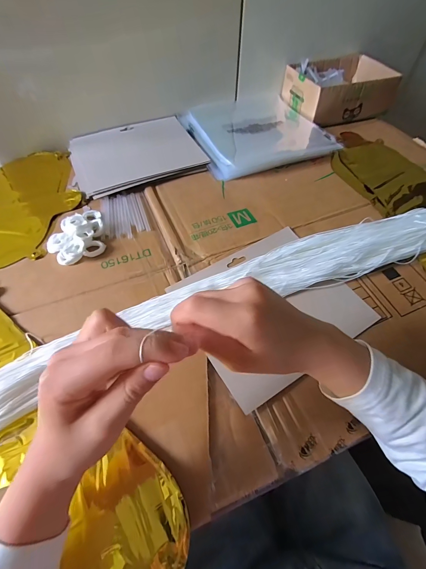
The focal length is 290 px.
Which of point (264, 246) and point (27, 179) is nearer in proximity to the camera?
point (264, 246)

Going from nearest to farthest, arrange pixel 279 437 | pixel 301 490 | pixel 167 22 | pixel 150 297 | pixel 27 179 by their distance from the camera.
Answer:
1. pixel 279 437
2. pixel 150 297
3. pixel 301 490
4. pixel 27 179
5. pixel 167 22

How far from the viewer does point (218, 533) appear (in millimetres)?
349

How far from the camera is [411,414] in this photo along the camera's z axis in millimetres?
195

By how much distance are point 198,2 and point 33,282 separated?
63.0 cm

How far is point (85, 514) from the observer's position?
0.220 meters

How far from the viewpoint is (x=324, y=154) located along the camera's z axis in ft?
1.662

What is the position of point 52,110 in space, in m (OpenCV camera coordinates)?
(-0.333, -0.362, 0.598)

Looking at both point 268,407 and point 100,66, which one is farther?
point 100,66

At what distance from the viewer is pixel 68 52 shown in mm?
726

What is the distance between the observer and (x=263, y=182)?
0.462 metres

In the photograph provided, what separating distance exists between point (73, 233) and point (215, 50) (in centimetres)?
53.4

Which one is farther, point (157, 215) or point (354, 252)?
point (157, 215)

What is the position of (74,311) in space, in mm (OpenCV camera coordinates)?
(-154, 30, 319)

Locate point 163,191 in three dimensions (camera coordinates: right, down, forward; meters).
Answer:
(-0.078, -0.146, 0.450)

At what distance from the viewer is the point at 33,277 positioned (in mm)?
356

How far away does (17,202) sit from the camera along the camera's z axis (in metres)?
0.431

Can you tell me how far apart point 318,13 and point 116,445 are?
2.612ft

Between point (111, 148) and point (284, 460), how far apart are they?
52.0cm

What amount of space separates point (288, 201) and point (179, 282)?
21.1 cm

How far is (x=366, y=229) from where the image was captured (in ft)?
1.221

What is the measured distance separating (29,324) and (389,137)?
0.680m

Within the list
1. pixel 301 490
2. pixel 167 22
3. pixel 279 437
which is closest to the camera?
pixel 279 437
